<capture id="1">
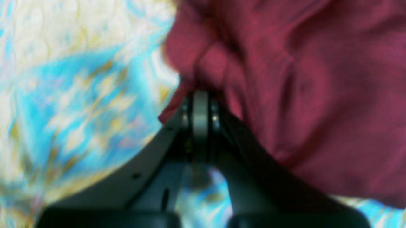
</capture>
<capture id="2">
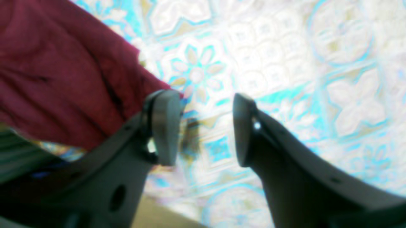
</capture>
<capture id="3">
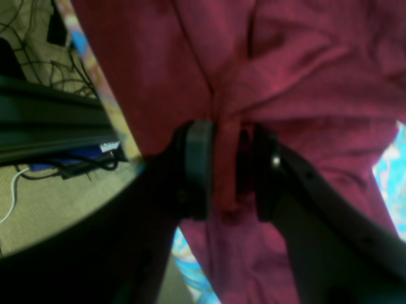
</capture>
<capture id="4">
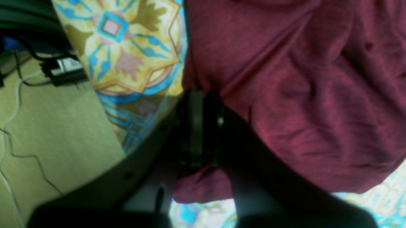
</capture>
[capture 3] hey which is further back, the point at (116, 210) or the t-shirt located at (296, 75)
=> the t-shirt located at (296, 75)
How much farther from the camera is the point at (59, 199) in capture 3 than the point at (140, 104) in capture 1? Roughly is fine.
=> 77 cm
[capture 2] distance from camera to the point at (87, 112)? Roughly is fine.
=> 18 cm
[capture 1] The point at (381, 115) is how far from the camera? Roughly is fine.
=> 13 cm
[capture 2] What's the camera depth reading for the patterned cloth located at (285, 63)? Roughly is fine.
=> 20 cm
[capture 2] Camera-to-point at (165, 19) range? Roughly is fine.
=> 19 cm
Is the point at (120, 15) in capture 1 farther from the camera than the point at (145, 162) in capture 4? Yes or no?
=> yes
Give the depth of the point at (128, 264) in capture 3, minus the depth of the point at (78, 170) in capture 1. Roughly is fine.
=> -5 cm
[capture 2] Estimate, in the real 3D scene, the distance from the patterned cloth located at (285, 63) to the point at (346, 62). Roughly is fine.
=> 7 cm
